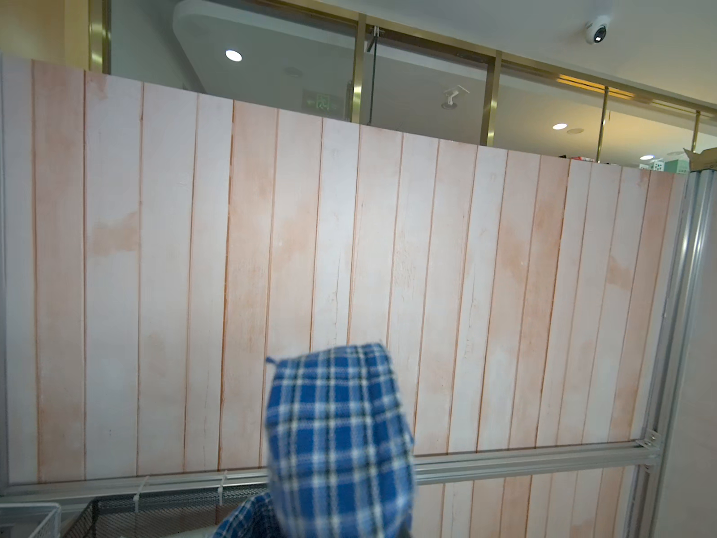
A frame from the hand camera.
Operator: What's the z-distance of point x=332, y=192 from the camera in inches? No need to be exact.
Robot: 20
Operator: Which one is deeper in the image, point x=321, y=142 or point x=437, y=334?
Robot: point x=437, y=334
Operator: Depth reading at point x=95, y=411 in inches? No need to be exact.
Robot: 17
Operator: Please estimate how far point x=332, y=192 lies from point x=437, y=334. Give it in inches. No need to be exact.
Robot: 12
